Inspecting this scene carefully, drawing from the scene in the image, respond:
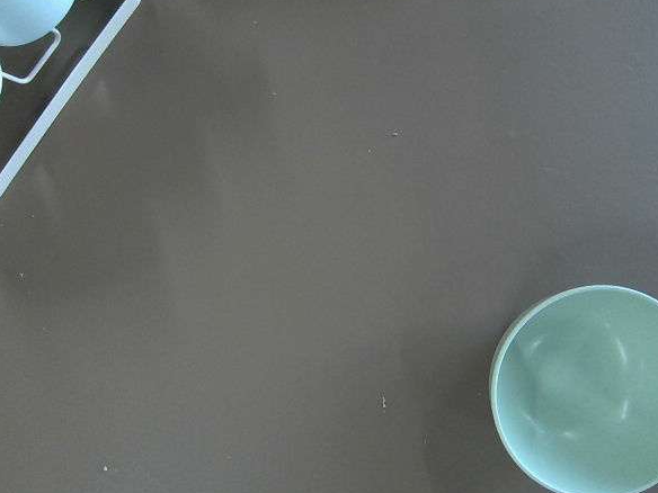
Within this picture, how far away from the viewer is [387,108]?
14.65 inches

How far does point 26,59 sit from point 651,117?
1.455ft

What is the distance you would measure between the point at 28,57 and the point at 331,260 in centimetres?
25.6

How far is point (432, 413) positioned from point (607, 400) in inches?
4.91

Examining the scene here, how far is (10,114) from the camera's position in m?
0.38

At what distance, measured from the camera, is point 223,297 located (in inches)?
14.75

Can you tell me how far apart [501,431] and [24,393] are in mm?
332

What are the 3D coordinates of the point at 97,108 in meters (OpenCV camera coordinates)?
(-0.164, -0.098, 0.377)

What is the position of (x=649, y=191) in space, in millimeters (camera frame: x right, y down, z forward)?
(229, -39, 368)

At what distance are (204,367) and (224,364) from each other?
1.5cm

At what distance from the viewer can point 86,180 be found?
37.7 cm

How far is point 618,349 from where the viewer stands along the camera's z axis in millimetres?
360

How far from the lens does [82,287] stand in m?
0.38

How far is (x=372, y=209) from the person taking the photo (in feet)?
1.22

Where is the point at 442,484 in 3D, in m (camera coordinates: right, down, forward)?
(0.082, 0.172, 0.372)

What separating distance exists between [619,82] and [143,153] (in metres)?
0.34

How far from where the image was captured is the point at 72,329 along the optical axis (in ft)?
1.24

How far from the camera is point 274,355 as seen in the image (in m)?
0.37
